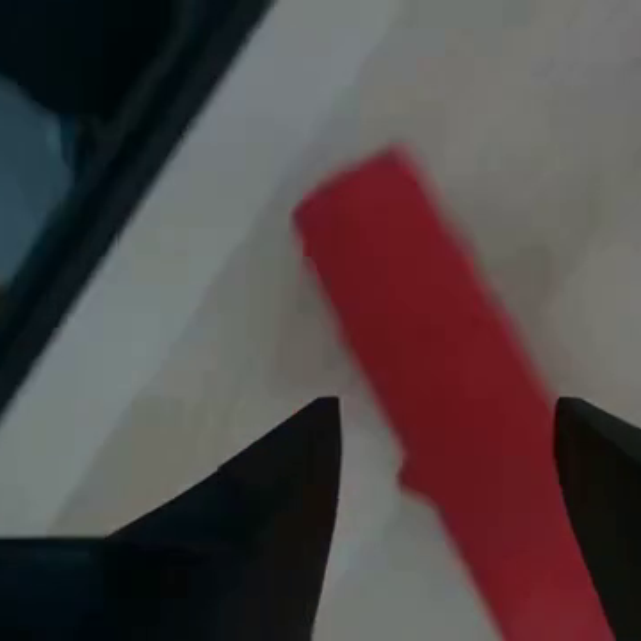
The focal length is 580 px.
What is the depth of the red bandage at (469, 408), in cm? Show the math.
Real span ≈ 3.9 cm
Endpoints: (400, 438), (539, 378)
Apparent span = √((539 − 400)² + (438 − 378)²) = 151 px
Depth = focal length × real span / apparent span = 580 × 3.9 / 151 = 15.0 cm
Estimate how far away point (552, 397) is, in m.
0.181
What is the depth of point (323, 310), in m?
0.181
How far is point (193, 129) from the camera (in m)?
0.177
